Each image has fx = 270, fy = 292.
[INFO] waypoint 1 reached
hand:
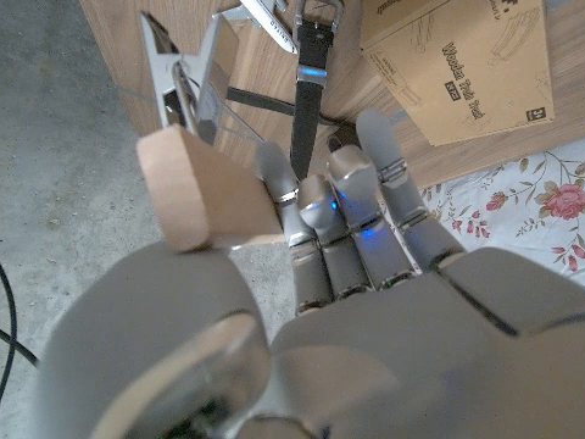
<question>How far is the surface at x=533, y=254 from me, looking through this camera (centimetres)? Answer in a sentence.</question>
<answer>It's 44.1 cm away.</answer>
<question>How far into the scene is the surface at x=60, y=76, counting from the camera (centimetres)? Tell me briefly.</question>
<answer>76.4 cm, roughly.</answer>
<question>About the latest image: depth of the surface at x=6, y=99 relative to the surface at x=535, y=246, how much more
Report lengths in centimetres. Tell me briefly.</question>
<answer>28.4 cm, approximately.</answer>
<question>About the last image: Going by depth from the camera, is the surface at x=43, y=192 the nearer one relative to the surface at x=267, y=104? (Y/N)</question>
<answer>N</answer>
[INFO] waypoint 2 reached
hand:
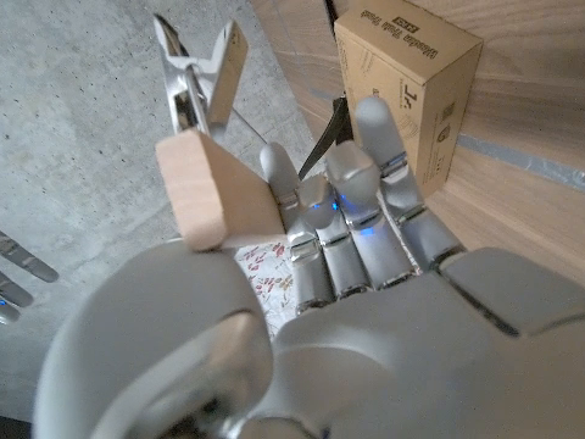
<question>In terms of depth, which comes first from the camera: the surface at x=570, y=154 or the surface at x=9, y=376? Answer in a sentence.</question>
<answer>The closer one is the surface at x=570, y=154.</answer>
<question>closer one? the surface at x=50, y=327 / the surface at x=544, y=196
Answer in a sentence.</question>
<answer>The surface at x=544, y=196 is closest.</answer>
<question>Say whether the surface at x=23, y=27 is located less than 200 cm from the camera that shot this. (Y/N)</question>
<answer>Y</answer>
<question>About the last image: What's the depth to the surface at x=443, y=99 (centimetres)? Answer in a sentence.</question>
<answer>The surface at x=443, y=99 sits about 25.2 cm away.</answer>
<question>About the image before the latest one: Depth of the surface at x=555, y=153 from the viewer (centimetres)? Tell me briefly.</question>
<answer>Roughly 43.8 cm.</answer>
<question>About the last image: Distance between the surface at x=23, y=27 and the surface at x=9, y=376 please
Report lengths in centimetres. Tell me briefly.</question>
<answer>About 108.4 cm apart.</answer>
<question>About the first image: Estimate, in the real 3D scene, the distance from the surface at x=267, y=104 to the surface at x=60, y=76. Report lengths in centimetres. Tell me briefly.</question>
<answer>About 60.3 cm.</answer>
